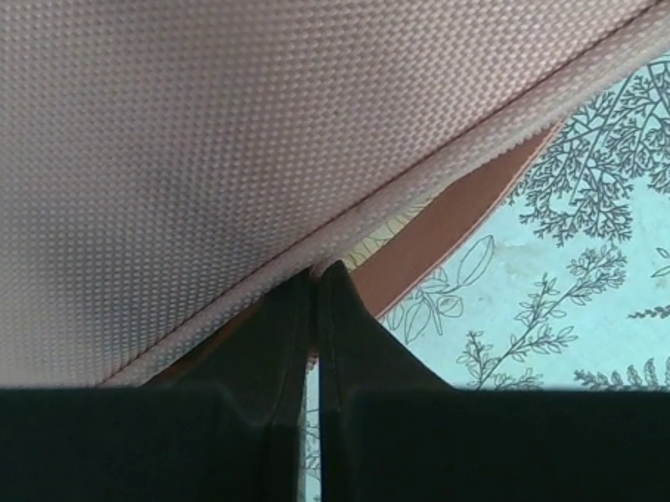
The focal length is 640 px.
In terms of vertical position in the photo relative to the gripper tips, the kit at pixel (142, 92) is further up.
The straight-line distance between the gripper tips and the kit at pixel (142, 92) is 6.4 centimetres.
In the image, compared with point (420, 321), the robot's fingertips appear higher.
